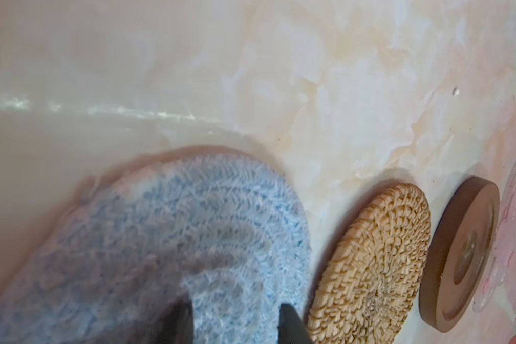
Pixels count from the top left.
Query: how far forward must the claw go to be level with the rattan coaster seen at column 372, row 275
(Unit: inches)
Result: It's 2.3 in.
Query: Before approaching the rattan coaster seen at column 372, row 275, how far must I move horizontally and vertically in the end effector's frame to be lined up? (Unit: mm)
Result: Move the gripper 68 mm right and 53 mm down.
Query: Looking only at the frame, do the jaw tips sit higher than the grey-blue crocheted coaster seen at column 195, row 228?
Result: No.
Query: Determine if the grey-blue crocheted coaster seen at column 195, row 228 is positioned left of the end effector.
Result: yes
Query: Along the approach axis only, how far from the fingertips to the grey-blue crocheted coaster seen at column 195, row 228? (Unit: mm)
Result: The grey-blue crocheted coaster seen at column 195, row 228: 13 mm.
